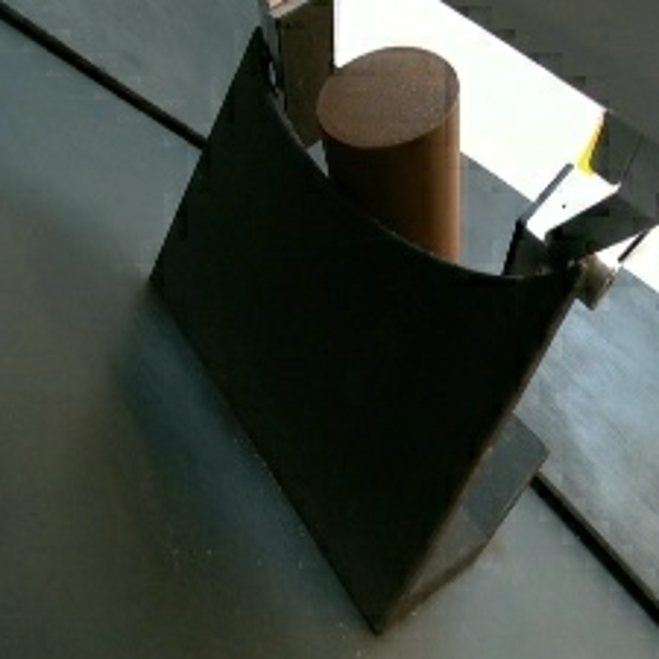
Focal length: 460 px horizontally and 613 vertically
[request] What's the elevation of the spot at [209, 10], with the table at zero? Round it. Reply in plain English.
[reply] Its height is 9 centimeters.
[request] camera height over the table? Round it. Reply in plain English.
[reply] The camera is at 6 centimeters.
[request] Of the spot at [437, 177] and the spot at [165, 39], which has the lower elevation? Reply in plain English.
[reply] It's the spot at [165, 39].
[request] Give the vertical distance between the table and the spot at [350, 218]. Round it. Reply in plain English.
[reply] It's 5 centimeters up.
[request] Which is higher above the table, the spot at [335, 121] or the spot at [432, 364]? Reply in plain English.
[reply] It's the spot at [335, 121].
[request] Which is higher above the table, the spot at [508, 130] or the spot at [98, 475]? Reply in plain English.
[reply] The spot at [508, 130] is higher.
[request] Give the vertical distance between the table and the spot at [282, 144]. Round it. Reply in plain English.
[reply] It's 6 centimeters up.
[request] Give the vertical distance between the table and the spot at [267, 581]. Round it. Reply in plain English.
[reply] Its height is 0 centimeters.
